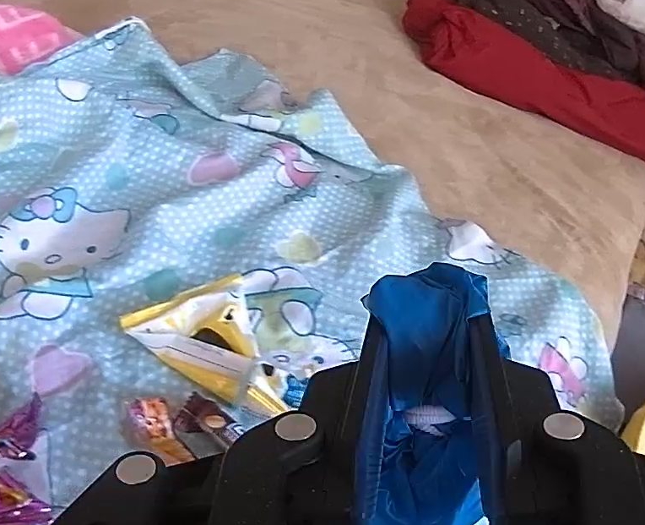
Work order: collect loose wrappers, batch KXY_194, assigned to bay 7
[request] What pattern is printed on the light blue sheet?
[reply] It has small white dots with Hello Kitty characters and colored heart shapes.
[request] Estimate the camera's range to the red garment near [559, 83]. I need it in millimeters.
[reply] Approx. 686 millimetres
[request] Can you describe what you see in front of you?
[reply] A light blue cartoon-print sheet lies rumpled over a tan surface, with a yellow and white packet and several shiny wrappers on it. Your black gripper is holding a crumpled piece of shiny blue material. In the upper right there is a pile of fabric, including a bright red piece.
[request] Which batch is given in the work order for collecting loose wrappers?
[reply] Batch KXY_194
